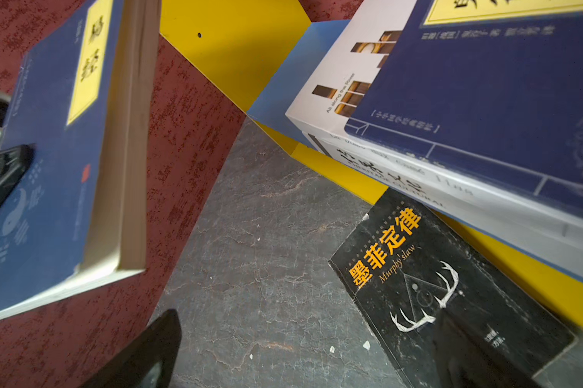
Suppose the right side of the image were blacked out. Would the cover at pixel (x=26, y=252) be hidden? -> no
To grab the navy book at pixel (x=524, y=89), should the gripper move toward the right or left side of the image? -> right
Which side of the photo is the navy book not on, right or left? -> left
